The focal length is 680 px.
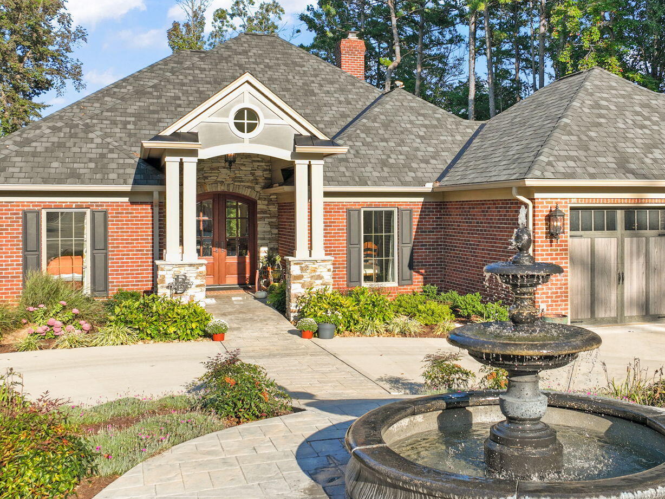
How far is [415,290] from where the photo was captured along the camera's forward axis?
1662 centimetres

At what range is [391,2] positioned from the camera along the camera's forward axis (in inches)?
1367

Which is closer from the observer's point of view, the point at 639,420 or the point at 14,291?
the point at 639,420

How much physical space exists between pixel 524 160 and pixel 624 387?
20.6 ft

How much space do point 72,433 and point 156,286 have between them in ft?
27.9

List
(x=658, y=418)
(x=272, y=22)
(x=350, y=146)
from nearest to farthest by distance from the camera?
(x=658, y=418) < (x=350, y=146) < (x=272, y=22)

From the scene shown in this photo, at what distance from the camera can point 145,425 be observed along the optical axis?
773 cm

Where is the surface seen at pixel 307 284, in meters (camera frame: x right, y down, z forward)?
(-0.47, 0.71, 14.40)

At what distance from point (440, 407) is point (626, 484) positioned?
2350 millimetres

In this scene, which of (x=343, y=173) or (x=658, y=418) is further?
(x=343, y=173)

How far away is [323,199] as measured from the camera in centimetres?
1582

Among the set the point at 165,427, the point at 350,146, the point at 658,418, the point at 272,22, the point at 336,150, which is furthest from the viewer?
the point at 272,22

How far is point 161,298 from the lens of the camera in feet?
45.1

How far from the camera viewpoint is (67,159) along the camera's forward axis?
1591 cm

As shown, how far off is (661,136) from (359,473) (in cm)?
1260

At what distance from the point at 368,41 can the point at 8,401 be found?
34.7 meters

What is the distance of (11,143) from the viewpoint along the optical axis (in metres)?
16.3

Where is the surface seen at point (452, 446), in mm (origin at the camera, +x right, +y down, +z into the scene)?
(1076, 1742, 6072)

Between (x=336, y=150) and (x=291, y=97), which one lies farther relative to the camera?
(x=291, y=97)

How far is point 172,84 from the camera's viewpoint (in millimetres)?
18697

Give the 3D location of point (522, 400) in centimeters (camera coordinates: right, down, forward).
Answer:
(143, 113, 504)

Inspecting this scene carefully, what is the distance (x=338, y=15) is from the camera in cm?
3828

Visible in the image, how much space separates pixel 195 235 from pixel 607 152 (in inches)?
345
